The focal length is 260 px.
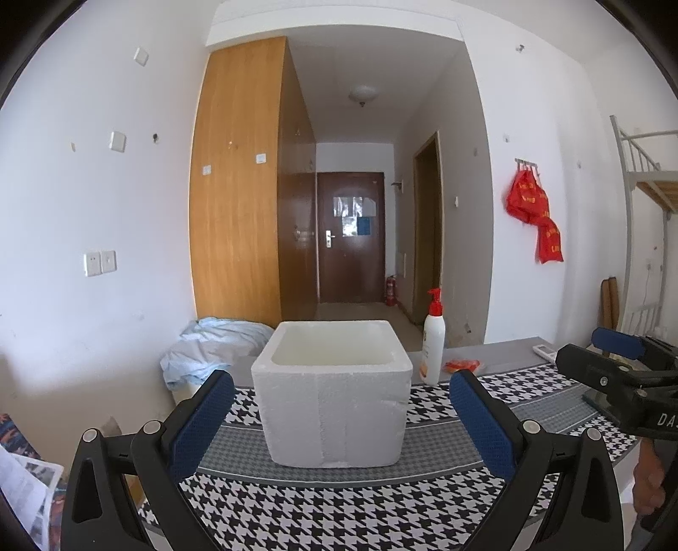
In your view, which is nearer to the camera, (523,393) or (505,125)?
(523,393)

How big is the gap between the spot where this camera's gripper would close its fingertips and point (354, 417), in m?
0.182

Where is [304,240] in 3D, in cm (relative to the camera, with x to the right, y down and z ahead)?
(-37.0, -54.5, 257.0)

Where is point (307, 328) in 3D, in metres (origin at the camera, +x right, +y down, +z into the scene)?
(-0.054, 0.055, 0.419)

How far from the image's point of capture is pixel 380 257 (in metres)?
3.999

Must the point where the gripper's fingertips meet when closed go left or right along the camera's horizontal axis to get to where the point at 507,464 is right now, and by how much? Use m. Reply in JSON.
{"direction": "right", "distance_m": 0.052}

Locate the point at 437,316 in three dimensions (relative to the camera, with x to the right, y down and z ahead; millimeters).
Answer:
(191, 43, 487)

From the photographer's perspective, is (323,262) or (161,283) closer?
(161,283)

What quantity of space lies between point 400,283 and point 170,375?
10.556 feet

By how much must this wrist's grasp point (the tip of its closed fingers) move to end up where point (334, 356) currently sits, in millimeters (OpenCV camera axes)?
(-10, 68, 297)

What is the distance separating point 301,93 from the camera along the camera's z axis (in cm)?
202.3

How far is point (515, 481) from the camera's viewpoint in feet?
0.141

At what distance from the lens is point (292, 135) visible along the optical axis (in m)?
1.745

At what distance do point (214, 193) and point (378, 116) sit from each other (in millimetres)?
2374

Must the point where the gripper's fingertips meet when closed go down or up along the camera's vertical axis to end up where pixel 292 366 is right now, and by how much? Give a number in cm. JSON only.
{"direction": "down", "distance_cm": 4.5}

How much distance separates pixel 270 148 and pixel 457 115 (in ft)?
4.669

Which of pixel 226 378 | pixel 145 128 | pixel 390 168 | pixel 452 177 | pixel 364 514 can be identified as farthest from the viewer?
pixel 390 168

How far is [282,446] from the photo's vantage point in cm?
29.0

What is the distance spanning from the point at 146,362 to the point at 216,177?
113.0cm

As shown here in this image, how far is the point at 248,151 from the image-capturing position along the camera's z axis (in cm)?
132.5

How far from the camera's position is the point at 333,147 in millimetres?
3636

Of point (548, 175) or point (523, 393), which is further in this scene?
point (548, 175)

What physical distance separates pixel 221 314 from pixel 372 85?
2448mm

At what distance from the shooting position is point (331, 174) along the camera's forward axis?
372.0 centimetres

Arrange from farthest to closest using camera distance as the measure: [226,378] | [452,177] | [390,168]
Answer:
[390,168] → [452,177] → [226,378]

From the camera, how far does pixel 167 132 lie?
3.287 ft

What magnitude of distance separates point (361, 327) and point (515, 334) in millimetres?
1569
